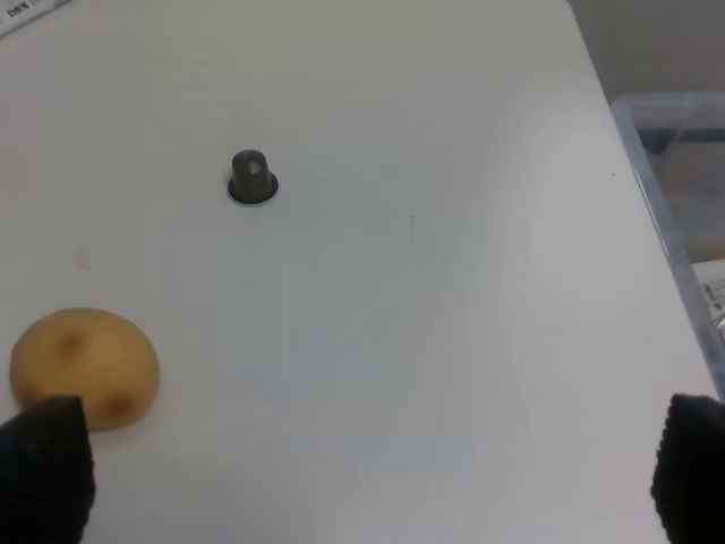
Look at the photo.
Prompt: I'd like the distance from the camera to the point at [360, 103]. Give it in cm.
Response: 55 centimeters

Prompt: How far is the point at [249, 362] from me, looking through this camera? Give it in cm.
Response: 41 centimeters

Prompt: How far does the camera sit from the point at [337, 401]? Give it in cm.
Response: 39 centimeters

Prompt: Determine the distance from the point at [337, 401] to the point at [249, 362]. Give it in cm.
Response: 6 centimeters

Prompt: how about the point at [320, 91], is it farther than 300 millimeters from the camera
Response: Yes

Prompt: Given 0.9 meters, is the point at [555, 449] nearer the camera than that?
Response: Yes

